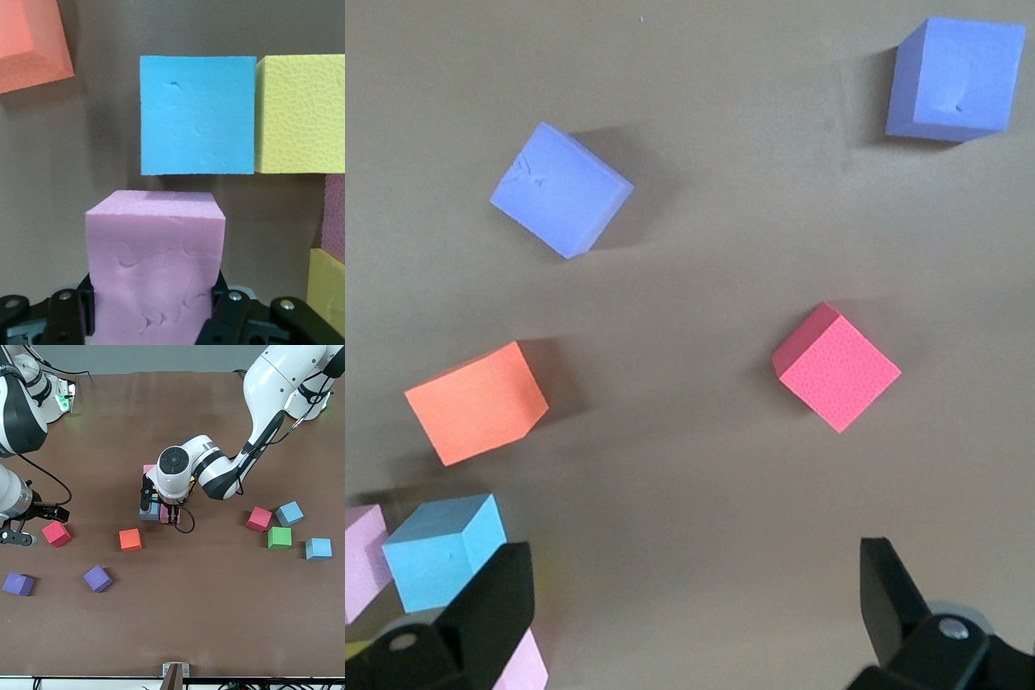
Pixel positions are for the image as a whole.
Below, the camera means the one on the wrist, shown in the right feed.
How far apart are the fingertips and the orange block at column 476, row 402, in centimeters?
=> About 27.2 cm.
